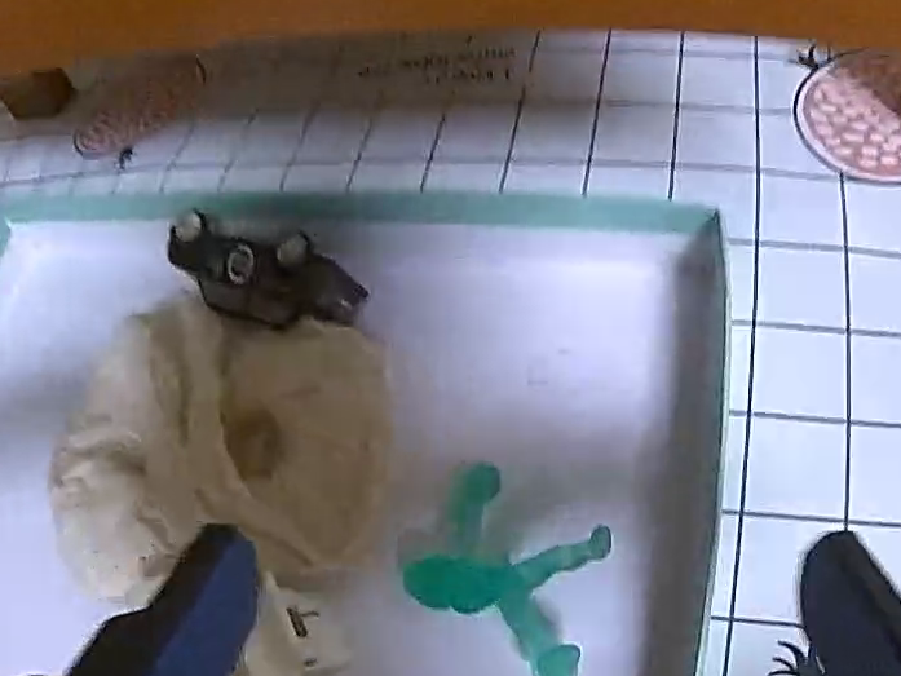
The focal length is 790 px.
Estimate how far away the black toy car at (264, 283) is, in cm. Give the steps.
Real span ≈ 2.4 cm
Endpoints: (257, 322), (273, 243)
Apparent span = √((273 − 257)² + (322 − 243)²) = 81 px
Depth = focal length × real span / apparent span = 790 × 2.4 / 81 = 23.4 cm
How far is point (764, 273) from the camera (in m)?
0.238
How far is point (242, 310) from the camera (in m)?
0.233
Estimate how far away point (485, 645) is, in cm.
19.5
